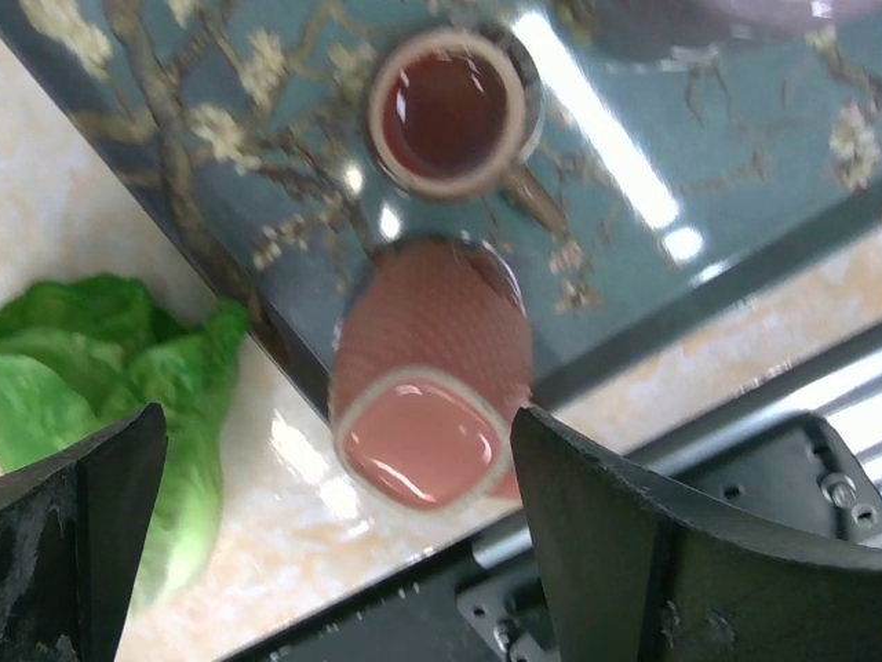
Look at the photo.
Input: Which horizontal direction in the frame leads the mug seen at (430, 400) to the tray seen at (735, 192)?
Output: right
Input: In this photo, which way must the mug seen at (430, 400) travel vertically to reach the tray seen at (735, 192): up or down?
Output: up
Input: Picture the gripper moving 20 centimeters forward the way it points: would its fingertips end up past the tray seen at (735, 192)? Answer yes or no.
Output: yes
